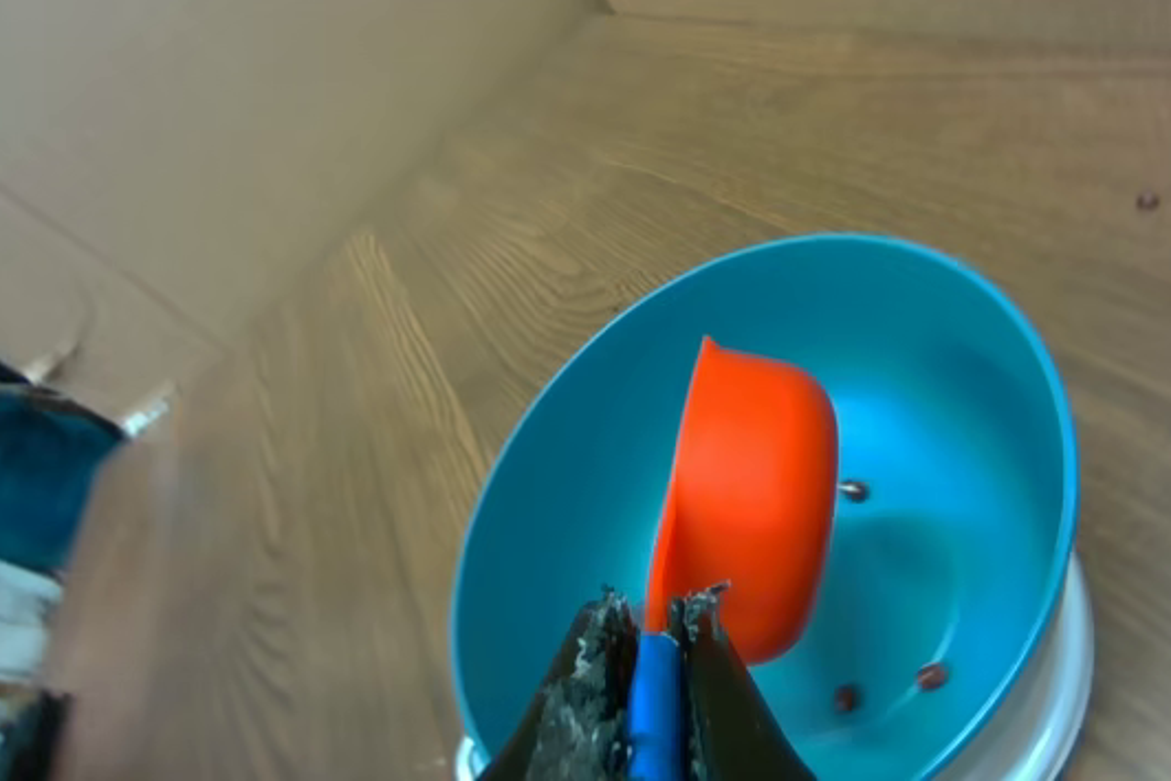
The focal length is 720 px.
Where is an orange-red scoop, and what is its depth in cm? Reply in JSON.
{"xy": [751, 491], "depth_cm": 11.9}
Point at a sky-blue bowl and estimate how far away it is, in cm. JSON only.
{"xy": [848, 304], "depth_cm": 21.8}
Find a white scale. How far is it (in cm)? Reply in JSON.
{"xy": [1020, 749], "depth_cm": 17.3}
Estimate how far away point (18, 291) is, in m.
0.755
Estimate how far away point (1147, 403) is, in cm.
23.7
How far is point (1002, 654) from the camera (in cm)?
17.1
